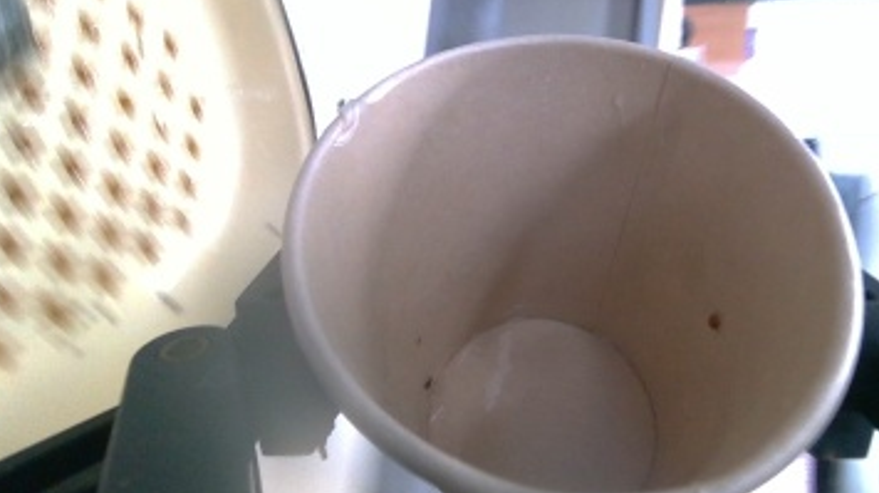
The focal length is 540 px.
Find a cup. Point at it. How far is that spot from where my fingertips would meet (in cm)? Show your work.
Where the fingertips would meet: pixel (534, 234), depth ~ 11.2 cm
Cup: pixel (570, 271), depth ~ 13.5 cm
Forward = object depth - fingertip depth = 13.5 - 11.2 = 2.3 cm
Right of the fingertips ~ 1.1 cm
Down from the fingertips ~ 1.1 cm
Straight-line distance = sqrt(forward**2 + right**2 + down**2) = sqrt(2.3**2 + 1.1**2 + 1.1**2) = 2.8 cm
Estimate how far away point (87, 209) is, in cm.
13.4
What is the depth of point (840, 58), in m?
2.899
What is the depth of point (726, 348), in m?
0.090
